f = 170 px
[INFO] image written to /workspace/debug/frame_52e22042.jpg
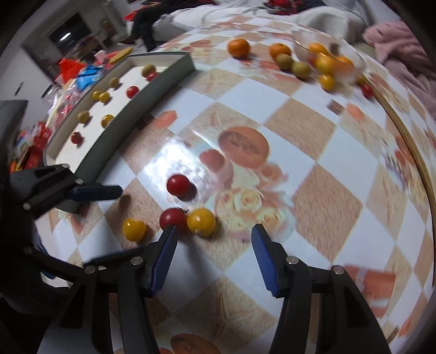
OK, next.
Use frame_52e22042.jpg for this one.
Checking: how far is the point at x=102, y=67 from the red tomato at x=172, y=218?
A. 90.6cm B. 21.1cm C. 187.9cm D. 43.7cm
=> A. 90.6cm
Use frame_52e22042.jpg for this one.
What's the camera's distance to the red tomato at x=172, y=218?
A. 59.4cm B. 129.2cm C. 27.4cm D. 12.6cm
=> D. 12.6cm
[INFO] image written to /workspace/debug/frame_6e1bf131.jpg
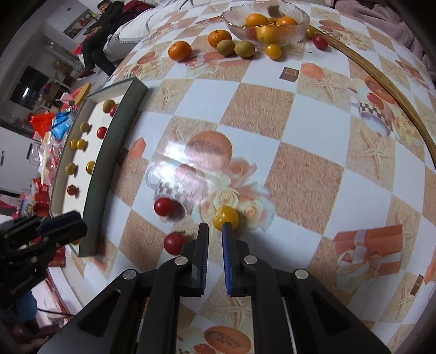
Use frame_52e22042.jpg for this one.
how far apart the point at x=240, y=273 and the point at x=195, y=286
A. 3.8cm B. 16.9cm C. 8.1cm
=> A. 3.8cm
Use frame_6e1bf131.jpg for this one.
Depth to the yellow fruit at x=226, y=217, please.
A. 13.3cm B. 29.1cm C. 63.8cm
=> A. 13.3cm
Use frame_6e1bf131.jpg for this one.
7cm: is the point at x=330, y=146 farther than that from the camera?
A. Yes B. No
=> A. Yes
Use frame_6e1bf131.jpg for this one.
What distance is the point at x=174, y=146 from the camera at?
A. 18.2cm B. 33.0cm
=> A. 18.2cm
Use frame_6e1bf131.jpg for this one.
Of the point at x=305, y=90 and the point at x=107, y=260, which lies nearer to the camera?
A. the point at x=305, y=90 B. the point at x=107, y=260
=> A. the point at x=305, y=90
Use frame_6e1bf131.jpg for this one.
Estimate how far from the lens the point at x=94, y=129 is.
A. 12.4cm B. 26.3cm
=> B. 26.3cm
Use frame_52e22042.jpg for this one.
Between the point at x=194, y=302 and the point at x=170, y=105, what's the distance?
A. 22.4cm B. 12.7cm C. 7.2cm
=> A. 22.4cm
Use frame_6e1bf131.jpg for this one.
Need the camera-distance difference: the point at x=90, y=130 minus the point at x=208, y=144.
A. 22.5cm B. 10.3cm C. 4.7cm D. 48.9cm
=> B. 10.3cm
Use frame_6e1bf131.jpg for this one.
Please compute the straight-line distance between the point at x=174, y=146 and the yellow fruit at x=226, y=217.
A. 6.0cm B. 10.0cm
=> B. 10.0cm
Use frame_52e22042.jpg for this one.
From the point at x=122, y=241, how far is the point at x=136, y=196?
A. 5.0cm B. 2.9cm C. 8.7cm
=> A. 5.0cm
